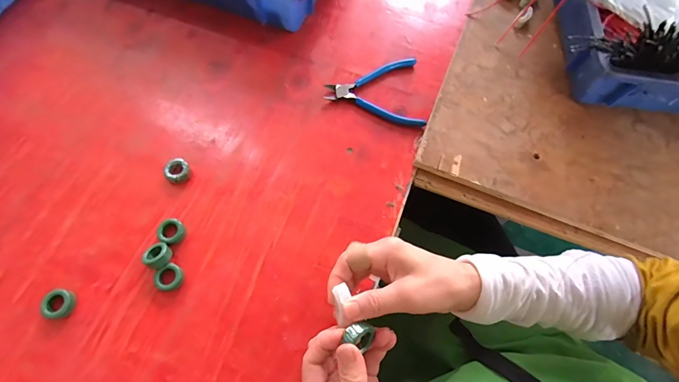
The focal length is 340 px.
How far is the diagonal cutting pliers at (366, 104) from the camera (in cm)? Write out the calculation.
Opposite edges: (324, 85), (426, 123)
Real span across the line of sight: about 16.1 cm
Span in the image = sqrt((426 - 324)^2 + (123 - 85)^2) = 109 px
Depth = focal length * real span / span in the image = 340 * 16.1 / 109 = 50.2 cm
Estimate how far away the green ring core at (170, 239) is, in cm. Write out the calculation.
Opposite edges: (156, 232), (186, 232)
Real span across the line of sight: about 3.7 cm
Span in the image = 186 - 156 = 30 px
Depth = focal length * real span / span in the image = 340 * 3.7 / 30 = 41.9 cm
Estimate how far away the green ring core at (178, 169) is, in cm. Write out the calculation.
Opposite edges: (162, 171), (190, 171)
Real span across the line of sight: about 3.7 cm
Span in the image = 190 - 162 = 28 px
Depth = focal length * real span / span in the image = 340 * 3.7 / 28 = 44.9 cm
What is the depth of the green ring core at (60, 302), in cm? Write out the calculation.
Opposite edges: (40, 303), (76, 303)
Real span across the line of sight: about 4.0 cm
Span in the image = 76 - 40 = 36 px
Depth = focal length * real span / span in the image = 340 * 4.0 / 36 = 37.8 cm
